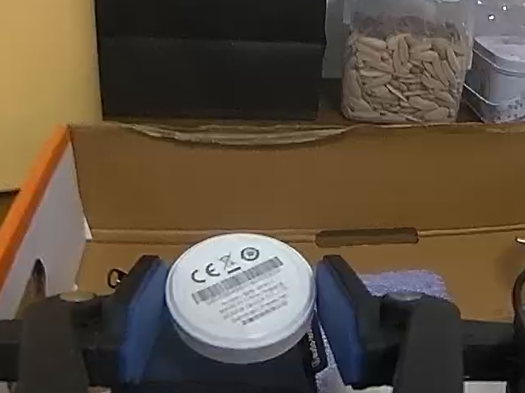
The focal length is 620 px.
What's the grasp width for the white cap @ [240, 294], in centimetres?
3.3 cm
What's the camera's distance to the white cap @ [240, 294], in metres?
0.134 m
